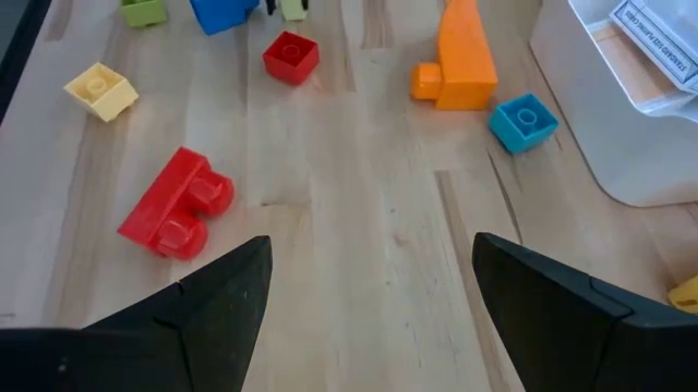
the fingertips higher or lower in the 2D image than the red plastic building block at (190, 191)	Lower.
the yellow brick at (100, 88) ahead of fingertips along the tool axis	17cm.
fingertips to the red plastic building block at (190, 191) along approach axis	11cm.
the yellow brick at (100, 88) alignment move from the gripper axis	Left 19cm, up 4cm.
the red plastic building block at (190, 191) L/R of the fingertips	Left.
